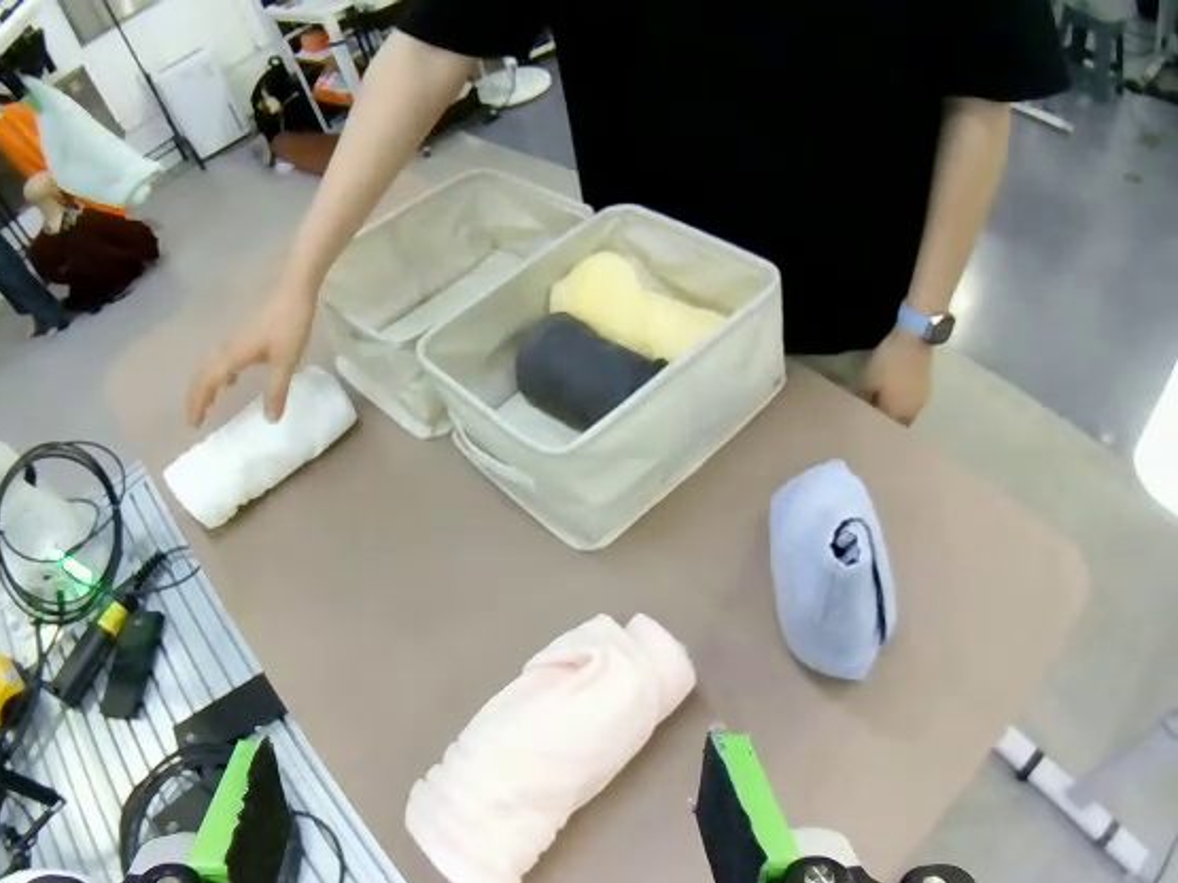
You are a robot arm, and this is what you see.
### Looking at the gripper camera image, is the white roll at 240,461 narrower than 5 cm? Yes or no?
no

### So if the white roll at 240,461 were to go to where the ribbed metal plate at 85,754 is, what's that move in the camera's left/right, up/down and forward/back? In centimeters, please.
26.5 cm left, then 36.3 cm down, then 9.5 cm forward

